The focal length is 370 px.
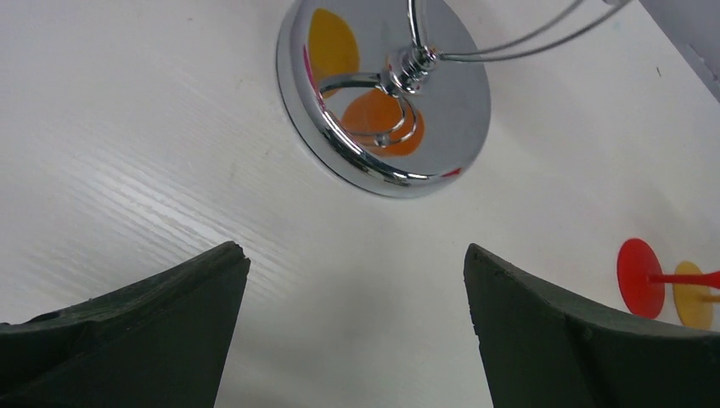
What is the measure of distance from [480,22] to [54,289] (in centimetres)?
32.4

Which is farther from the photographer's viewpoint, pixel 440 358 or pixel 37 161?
pixel 440 358

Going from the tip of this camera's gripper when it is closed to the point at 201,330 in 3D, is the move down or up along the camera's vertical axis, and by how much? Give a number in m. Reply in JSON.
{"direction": "down", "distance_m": 0.020}

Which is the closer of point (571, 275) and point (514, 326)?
point (514, 326)

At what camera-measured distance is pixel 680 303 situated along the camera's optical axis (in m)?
0.360

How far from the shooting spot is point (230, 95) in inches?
7.63

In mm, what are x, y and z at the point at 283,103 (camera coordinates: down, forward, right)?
(-59, 206, -46)

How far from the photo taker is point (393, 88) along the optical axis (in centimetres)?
22.0

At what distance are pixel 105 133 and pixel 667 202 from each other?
19.50 inches

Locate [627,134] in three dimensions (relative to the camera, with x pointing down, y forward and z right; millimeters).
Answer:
(-75, 374, 269)

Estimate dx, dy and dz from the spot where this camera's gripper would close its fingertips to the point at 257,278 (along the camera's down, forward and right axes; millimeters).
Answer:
(18, 33, -49)

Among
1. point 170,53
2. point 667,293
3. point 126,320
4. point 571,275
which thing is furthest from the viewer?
point 667,293

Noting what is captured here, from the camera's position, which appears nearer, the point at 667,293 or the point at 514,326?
the point at 514,326

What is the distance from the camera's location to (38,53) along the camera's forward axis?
159 millimetres

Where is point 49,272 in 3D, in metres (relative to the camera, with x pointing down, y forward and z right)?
(0.026, 0.146, -0.127)

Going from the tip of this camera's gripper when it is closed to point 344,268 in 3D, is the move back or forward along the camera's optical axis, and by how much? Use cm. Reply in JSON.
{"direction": "forward", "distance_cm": 5.6}

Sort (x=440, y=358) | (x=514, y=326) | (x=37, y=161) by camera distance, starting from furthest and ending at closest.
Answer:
(x=440, y=358) > (x=37, y=161) > (x=514, y=326)

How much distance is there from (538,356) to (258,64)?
193mm

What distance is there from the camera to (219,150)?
186 mm

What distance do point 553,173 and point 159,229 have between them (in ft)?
0.949

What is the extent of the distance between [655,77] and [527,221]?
1.012ft

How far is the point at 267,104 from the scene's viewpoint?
202 mm

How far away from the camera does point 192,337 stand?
0.342ft

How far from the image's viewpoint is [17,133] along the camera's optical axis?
15.0cm

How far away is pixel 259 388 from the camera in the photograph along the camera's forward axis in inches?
6.84

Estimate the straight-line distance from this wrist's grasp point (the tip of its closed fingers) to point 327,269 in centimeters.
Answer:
5.6
